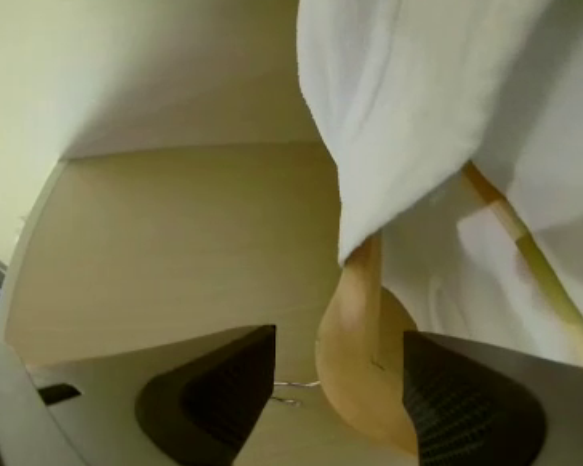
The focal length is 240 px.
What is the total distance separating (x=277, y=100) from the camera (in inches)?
13.00

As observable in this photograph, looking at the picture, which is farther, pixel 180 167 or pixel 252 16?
pixel 180 167

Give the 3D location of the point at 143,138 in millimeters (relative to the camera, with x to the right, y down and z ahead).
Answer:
(-243, -144, 355)

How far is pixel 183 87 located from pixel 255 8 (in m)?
0.14

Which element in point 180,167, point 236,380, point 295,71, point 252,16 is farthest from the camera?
point 180,167

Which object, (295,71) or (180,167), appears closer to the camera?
(295,71)

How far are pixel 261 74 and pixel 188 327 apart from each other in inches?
12.66

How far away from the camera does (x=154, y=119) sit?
33.2cm

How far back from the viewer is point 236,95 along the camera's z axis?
0.32 meters

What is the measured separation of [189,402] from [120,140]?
0.43m

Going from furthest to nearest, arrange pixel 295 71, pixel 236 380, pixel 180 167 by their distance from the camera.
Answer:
pixel 180 167 → pixel 295 71 → pixel 236 380

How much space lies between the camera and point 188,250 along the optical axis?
0.954 ft

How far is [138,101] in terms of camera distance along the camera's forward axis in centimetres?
30.4

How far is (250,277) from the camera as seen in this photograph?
10.93 inches

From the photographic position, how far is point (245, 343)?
0.08 meters

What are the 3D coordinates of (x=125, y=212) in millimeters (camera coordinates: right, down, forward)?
(-227, -24, 310)

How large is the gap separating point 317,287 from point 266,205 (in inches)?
5.13

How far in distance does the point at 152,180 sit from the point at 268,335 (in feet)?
1.11

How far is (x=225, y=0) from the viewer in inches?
8.30

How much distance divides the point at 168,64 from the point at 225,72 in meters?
0.08

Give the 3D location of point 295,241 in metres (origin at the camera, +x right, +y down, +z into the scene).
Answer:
(0.005, 0.010, 0.306)

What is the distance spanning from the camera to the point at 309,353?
23.7cm

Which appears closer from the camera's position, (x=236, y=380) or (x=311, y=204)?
(x=236, y=380)
